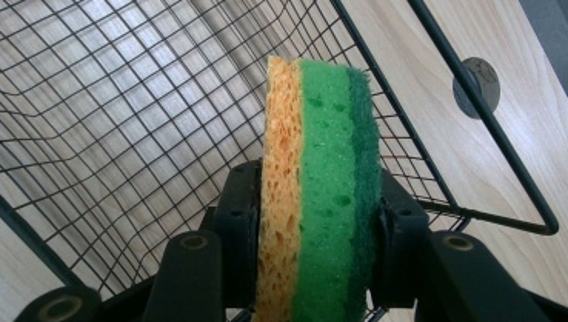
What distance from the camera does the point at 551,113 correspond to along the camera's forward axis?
0.975ft

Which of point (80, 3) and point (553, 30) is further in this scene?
point (553, 30)

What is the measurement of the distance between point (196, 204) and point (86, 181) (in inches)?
2.32

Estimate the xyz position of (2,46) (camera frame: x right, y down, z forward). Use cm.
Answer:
(-14.1, -5.7, 16.5)

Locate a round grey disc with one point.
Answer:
(481,82)

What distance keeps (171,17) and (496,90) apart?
0.257 metres

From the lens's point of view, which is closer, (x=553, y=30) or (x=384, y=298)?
(x=384, y=298)

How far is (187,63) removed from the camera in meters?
0.195

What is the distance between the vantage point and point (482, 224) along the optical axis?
0.267 metres

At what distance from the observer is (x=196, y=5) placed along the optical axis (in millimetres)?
197

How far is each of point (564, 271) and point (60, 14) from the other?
16.73 inches

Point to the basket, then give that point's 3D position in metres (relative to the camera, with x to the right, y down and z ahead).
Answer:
(108,136), at (-0.095, -0.013, 0.180)

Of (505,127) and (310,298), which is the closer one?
(310,298)

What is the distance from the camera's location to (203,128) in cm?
19.7

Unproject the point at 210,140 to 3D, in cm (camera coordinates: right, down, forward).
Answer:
(-4.4, -1.2, 19.8)

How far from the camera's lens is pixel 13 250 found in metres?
0.166

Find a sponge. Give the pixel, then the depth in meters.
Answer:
(317, 205), 0.075 meters

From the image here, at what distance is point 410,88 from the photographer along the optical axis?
24.8 cm

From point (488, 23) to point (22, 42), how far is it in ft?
1.058

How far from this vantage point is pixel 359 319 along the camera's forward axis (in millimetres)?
76
